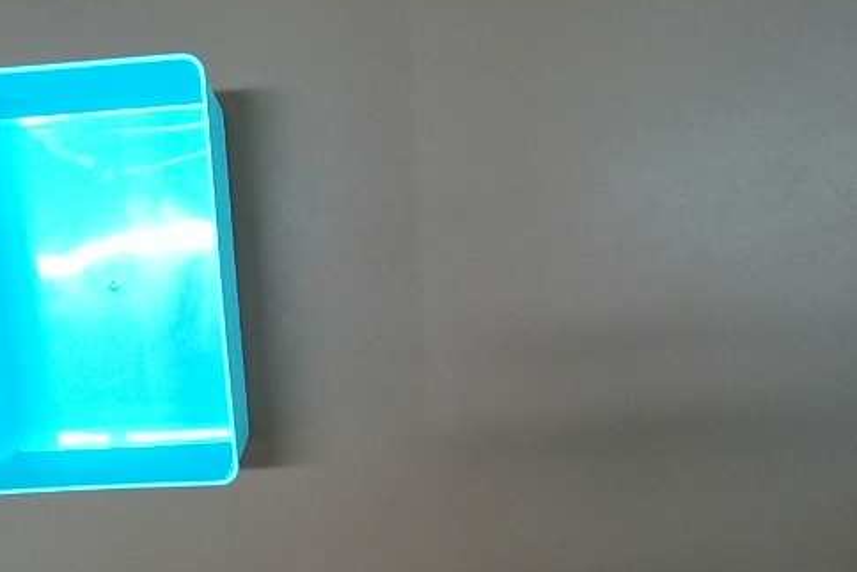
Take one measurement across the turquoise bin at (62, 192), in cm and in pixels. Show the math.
Real span: about 32.6 cm
Edge pixels: (49, 64), (83, 489)
Span in pixels = sqrt((83 - 49)^2 + (489 - 64)^2) = 426 px
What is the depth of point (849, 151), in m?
0.585
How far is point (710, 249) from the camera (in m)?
0.601
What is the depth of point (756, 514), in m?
0.638
